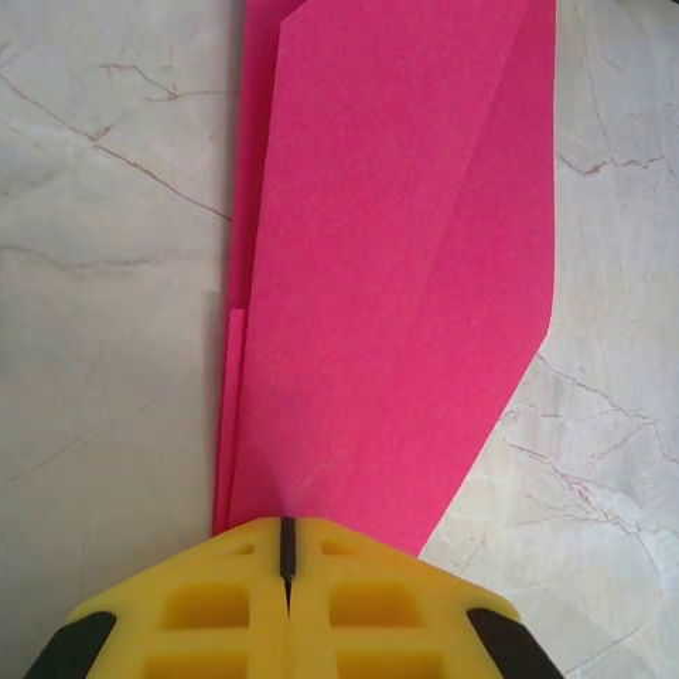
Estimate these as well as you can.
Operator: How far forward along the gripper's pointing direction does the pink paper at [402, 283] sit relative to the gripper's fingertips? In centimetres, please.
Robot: The pink paper at [402, 283] is 3.2 centimetres ahead.
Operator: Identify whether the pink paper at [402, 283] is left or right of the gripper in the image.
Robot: Right, I think.
